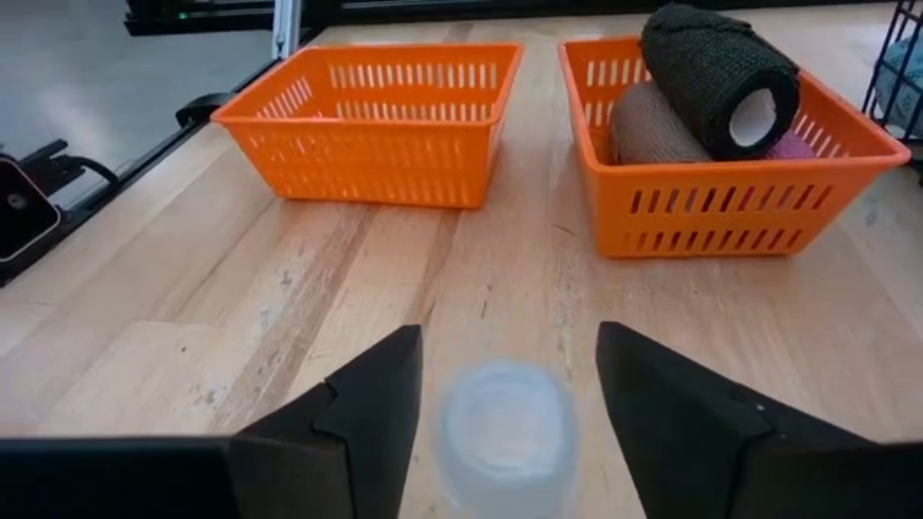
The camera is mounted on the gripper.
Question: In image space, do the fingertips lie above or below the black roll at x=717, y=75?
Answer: In the picture, the fingertips are below the black roll at x=717, y=75.

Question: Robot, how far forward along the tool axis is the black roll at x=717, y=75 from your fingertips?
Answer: The black roll at x=717, y=75 is 11.0cm ahead.

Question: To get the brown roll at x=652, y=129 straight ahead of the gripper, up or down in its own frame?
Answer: In the gripper frame, the vertical direction toward the brown roll at x=652, y=129 is up.

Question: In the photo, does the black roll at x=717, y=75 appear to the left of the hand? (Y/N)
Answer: N.

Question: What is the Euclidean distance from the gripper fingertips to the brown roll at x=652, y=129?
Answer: approx 16.6cm

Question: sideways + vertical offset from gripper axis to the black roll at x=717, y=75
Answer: Move the gripper 9.4cm to the right and 6.1cm up.

